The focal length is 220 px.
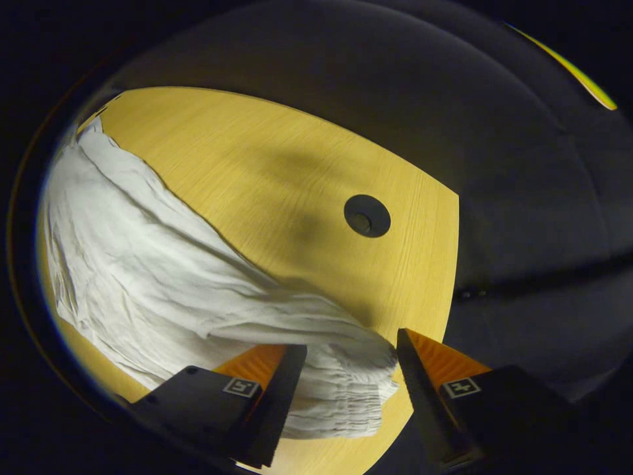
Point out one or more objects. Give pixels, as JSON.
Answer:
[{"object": "trousers", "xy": [155, 277]}]

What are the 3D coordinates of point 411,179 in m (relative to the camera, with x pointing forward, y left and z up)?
(0.276, -0.135, 0.099)

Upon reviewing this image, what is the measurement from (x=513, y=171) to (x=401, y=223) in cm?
17.4

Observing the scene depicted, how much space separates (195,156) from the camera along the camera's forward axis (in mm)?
209

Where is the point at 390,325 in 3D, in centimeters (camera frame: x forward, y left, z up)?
(18.4, -7.1, -10.0)

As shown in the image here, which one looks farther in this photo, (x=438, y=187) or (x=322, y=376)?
(x=438, y=187)

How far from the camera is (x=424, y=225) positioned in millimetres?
252

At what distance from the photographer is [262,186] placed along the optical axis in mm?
217

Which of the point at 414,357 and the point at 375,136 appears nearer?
the point at 414,357

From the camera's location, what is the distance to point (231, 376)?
7.6 centimetres

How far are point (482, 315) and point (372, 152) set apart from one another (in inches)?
15.72

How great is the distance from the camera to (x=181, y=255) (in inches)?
6.19

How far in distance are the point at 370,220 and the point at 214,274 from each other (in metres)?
0.17

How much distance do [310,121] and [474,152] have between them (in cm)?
23.4

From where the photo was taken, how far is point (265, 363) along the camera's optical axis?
94 mm

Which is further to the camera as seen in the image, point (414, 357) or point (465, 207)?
point (465, 207)

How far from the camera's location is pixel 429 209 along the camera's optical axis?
26.3 centimetres

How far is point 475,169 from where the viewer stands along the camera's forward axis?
0.21m
